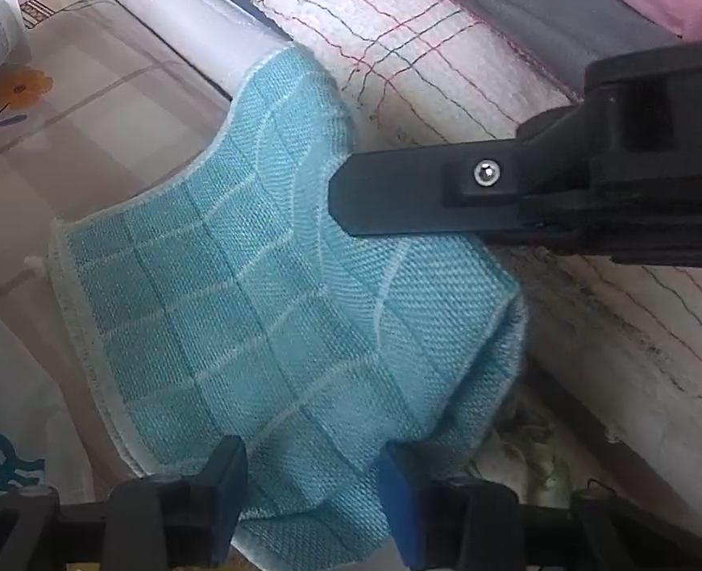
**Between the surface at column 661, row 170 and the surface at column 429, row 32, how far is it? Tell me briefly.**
They're about 21.4 centimetres apart.

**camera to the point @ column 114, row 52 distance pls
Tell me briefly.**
That's 29.5 centimetres.

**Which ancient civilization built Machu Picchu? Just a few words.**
The Inca civilization

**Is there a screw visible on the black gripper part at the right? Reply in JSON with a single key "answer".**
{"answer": "yes"}

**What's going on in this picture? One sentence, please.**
A light blue checked cloth is draped near black gripper parts, above a plaid surface and a whitish fabric with colored stitched lines.

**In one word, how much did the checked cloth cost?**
Unknown

